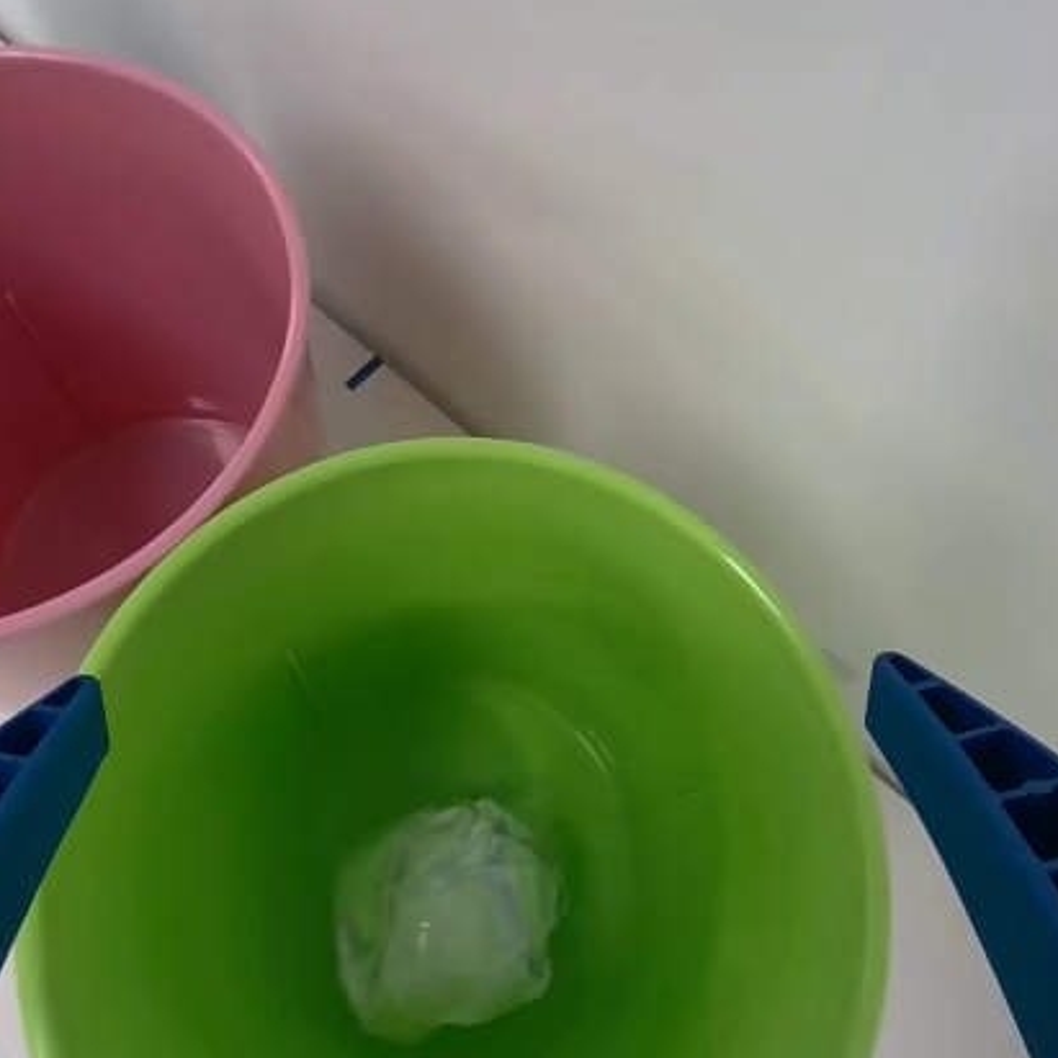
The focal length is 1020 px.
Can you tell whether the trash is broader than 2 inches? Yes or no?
yes

